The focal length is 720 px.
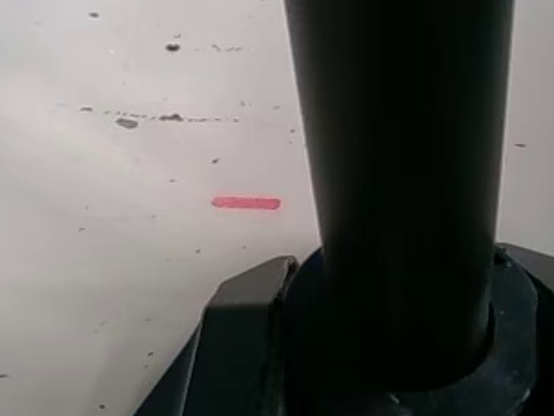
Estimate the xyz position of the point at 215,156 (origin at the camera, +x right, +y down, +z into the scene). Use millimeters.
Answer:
(-11, -9, 124)

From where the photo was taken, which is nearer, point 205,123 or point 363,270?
point 363,270

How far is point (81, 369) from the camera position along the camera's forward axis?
0.322ft

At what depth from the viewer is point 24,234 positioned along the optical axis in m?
0.115

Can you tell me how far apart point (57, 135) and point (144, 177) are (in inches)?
0.80

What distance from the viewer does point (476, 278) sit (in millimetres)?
65

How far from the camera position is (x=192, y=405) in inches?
2.55

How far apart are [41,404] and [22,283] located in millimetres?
21

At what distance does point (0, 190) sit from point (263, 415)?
0.077 meters

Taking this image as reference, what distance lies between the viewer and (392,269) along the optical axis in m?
0.062

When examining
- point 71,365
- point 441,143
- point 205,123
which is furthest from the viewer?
point 205,123

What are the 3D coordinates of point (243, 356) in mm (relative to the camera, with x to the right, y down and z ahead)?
(-3, 14, 68)

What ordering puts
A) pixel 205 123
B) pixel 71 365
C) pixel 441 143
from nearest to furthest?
pixel 441 143, pixel 71 365, pixel 205 123

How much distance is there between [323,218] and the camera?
65 millimetres

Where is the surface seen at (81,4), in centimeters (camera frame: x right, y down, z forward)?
(-4.2, -4.4, 15.5)

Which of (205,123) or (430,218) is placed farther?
(205,123)

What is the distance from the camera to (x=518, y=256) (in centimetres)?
8.2

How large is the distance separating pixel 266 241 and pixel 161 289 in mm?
17

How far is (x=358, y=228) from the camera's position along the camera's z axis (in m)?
0.062

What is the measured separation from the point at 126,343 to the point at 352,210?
0.051 m

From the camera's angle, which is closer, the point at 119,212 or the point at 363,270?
the point at 363,270

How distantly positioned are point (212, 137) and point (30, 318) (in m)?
0.043

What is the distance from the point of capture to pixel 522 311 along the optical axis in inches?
2.85
